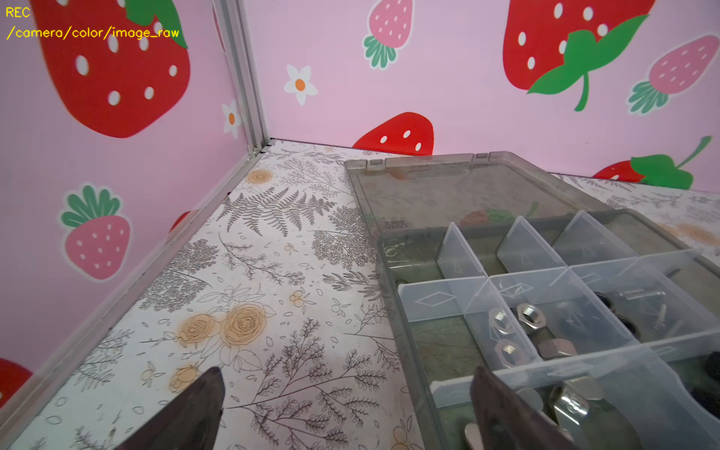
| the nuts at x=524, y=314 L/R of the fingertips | right |
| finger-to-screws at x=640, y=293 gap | 11.5 in |
